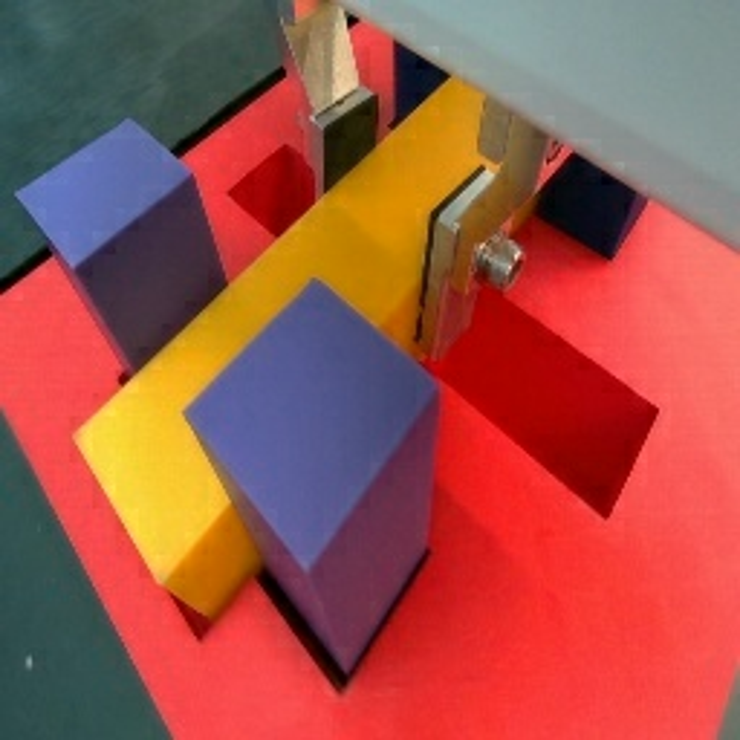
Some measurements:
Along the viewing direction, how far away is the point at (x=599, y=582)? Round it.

The depth of the point at (x=599, y=582) is 11 cm.

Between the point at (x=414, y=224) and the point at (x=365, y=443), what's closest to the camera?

Of the point at (x=414, y=224) and the point at (x=365, y=443), the camera is closer to the point at (x=365, y=443).

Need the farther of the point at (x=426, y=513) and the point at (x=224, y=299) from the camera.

Of the point at (x=426, y=513) and the point at (x=224, y=299), the one farther from the camera is the point at (x=224, y=299).

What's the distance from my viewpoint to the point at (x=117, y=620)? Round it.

The point at (x=117, y=620) is at a depth of 11 cm.

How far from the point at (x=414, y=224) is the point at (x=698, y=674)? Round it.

The vector from the point at (x=698, y=674) to the point at (x=414, y=224) has a length of 10 cm.

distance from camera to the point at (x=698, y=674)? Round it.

From the viewpoint of this photo, the point at (x=698, y=674) is 10 cm away.

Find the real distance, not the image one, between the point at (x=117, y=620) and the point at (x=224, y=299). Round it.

As the crow flies, the point at (x=117, y=620) to the point at (x=224, y=299) is 7 cm.

